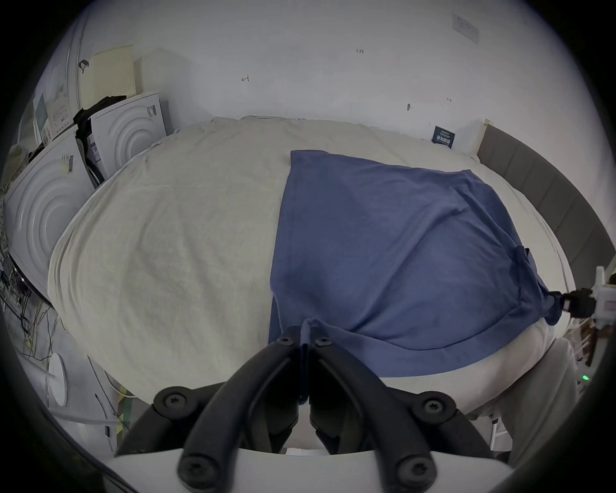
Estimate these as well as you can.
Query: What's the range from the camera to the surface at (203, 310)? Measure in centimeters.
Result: 16.3 centimeters
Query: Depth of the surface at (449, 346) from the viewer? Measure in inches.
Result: 5.6 inches
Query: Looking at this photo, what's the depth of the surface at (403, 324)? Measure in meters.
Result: 0.162 meters
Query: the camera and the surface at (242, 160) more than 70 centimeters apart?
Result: no
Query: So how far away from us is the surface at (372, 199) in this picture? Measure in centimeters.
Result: 29.9 centimeters
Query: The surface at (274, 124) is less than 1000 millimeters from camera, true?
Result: yes
